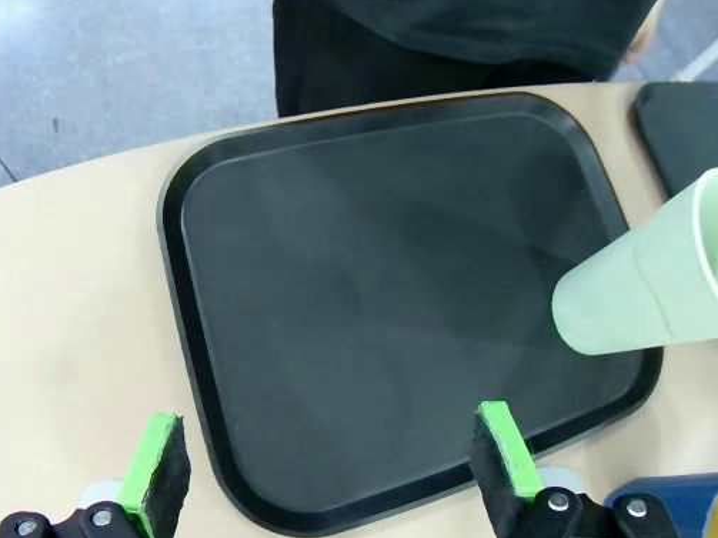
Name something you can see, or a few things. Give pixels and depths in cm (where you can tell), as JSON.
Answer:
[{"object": "mug", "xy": [708, 527]}, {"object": "tumbler", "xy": [665, 284], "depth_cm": 23.8}, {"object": "tray", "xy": [387, 298], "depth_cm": 34.0}]

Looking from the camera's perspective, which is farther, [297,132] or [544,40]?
[544,40]

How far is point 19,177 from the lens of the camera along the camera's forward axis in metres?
1.173

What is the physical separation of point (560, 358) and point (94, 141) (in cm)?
129.7

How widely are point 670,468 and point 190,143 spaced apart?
455 mm

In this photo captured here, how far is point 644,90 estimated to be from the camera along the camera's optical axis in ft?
1.456

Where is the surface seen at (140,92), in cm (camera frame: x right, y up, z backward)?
(-60.5, 50.0, -130.1)

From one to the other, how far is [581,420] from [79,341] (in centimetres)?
35.0

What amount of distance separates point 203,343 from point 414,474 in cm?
15.8

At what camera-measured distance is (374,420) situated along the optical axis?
317mm

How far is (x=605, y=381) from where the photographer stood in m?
0.357

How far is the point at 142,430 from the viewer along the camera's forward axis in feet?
0.949

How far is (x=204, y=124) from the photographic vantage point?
130.9 cm

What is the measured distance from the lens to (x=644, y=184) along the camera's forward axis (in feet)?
1.386

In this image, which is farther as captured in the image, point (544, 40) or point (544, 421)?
point (544, 40)

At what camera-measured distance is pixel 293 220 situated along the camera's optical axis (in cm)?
34.2

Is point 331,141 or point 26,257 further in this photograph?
point 331,141

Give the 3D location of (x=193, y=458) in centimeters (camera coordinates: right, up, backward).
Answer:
(-10.0, -11.6, -29.0)
